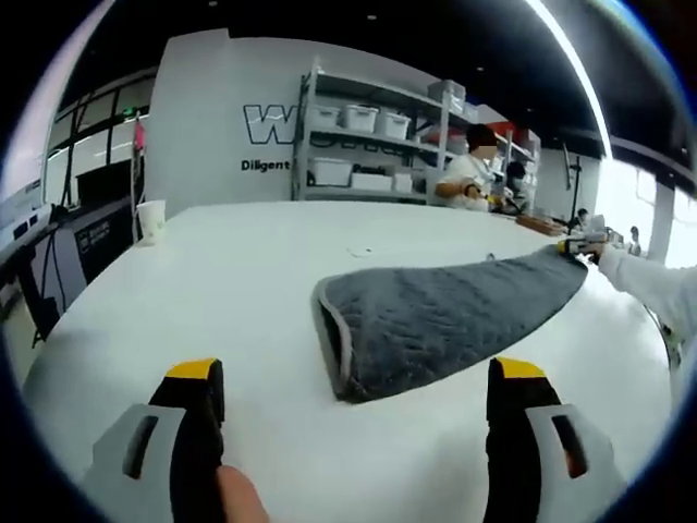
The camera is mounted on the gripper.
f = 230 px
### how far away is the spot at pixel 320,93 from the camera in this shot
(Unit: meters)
about 2.040 meters

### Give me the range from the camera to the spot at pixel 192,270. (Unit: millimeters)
about 275 millimeters

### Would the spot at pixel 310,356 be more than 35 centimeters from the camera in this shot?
no

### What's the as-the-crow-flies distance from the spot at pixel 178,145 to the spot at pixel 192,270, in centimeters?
about 238.9 centimeters

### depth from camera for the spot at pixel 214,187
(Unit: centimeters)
about 204.7 centimeters

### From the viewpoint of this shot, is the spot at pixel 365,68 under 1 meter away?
no

